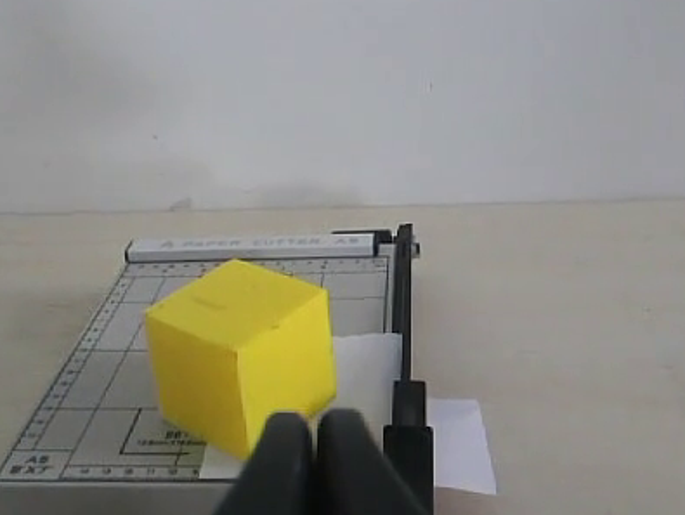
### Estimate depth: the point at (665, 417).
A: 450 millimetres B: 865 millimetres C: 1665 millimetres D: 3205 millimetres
A

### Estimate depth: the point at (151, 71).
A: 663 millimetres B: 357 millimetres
A

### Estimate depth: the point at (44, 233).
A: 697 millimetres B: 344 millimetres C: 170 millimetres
A

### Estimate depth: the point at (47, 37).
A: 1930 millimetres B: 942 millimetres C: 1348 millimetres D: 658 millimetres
D

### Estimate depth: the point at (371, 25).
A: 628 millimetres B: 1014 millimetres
A

